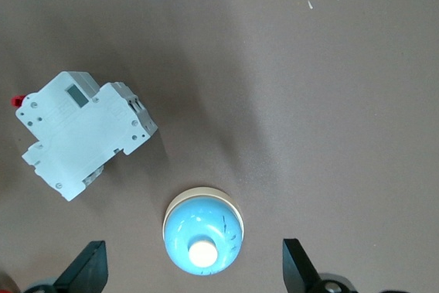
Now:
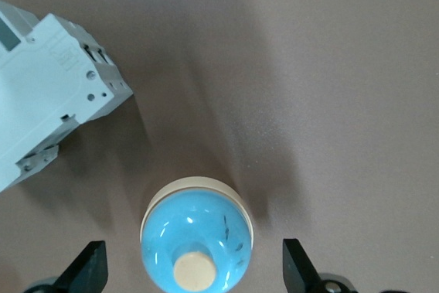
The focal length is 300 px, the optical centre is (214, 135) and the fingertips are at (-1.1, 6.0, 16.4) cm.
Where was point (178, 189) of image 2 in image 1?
[190, 197]
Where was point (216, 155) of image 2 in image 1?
[216, 171]
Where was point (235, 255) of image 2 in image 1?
[230, 243]
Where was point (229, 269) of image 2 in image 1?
[226, 252]
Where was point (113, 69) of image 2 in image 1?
[145, 112]
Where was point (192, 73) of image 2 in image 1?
[199, 113]
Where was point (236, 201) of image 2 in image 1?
[231, 205]
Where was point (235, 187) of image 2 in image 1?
[230, 193]
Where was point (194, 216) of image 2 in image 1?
[202, 216]
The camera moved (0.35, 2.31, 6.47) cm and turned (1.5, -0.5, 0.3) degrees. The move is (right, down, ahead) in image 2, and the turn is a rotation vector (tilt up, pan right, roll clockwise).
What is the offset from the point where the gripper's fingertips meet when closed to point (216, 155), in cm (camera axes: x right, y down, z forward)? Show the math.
Same point in image 1: (216, 171)
Lens distortion: small
Without the rotation = (216, 171) rotated by (-1.5, 0.5, -0.3) degrees = (219, 179)
Disparity in y = 179 - 155 = 24 px
Pixels from centre = 179 - 135 = 44 px
Depth = (focal length * move down - pixels from centre * move ahead) / disparity = (300 * 2.31 - 44 * 6.47) / 24 = (693 - 284.68) / 24 = 408.32 / 24 = 17.0 cm
Right of the camera = (x - centre x) * depth / focal length = (216 - 214) * 17.0 / 300 = 0.1 cm
Down from the camera = (y - centre y) * depth / focal length = (155 - 135) * 17.0 / 300 = 1.1 cm
Offset = (right, down, depth) - fingertips = (0.1, 1.1, 17.0) - (-1.1, 6.0, 16.4) = (1.2, -4.9, 0.6) cm
Would closing now pinch that exact spot? no
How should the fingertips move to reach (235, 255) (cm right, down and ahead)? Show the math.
Same point in image 1: (230, 243)
Lens distortion: small
Without the rotation = (230, 243) rotated by (-1.5, 0.5, -0.3) degrees = (233, 252)
Disparity in y = 252 - 255 = -3 px, too small to triangulate
Depth ~ 14.5 cm
Right of the camera = (x - centre x) * depth / focal length = (235 - 214) * 14.5 / 300 = 1.0 cm
Down from the camera = (y - centre y) * depth / focal length = (255 - 135) * 14.5 / 300 = 5.8 cm
Offset = (right, down, depth) - fingertips = (1.0, 5.8, 14.5) - (-1.1, 6.0, 16.4) = (2.1, -0.2, -1.9) cm
Would closing now pinch that exact spot? maybe
